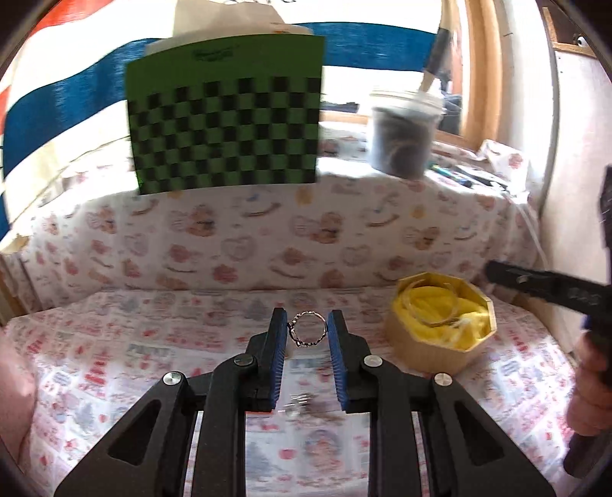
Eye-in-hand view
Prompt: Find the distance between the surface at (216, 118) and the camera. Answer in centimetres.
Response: about 15.2 cm

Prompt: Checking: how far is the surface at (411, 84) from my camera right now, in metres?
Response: about 0.209 m

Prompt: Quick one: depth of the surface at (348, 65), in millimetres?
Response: about 209 mm

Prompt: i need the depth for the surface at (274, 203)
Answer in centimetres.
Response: about 22.5 cm

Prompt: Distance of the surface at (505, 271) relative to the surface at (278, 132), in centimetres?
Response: about 20.7 cm

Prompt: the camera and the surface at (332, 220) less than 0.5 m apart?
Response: yes

